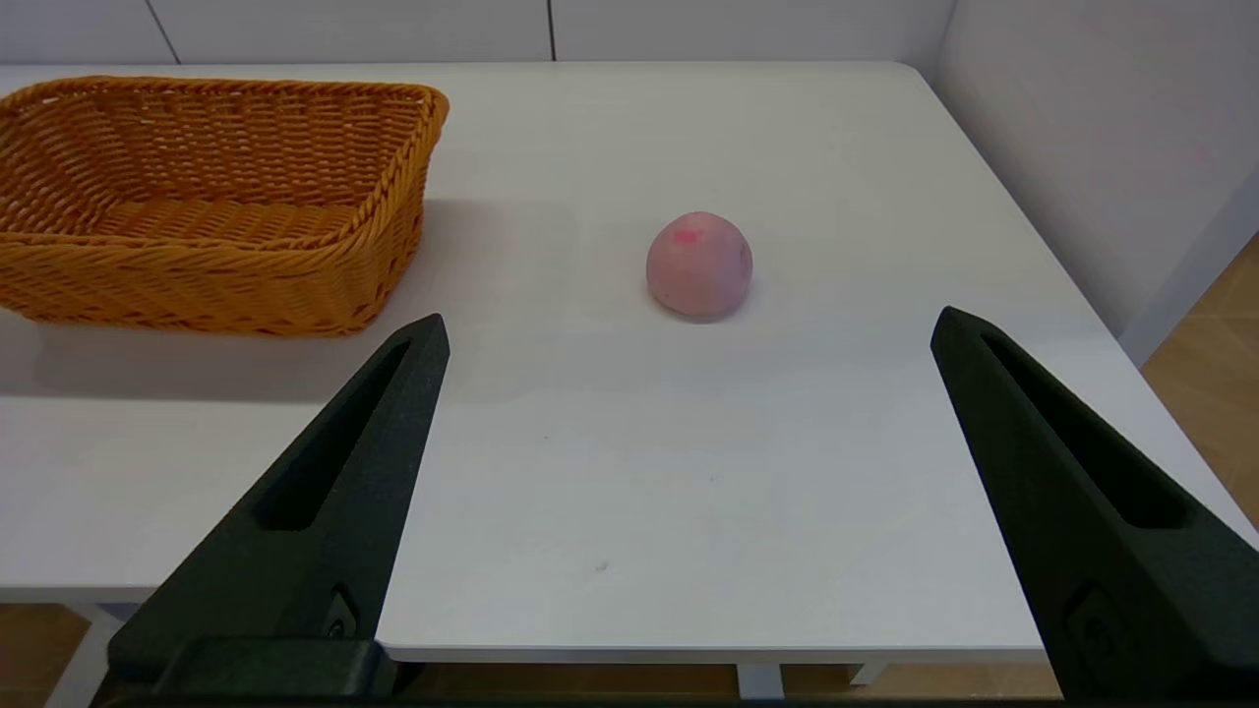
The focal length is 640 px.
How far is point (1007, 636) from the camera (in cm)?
24.8
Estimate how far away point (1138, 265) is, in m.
0.384
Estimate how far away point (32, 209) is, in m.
0.410
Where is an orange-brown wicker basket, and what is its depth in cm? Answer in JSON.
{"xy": [211, 202], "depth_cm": 46.9}
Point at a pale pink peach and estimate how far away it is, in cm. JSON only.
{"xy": [699, 264], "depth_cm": 35.9}
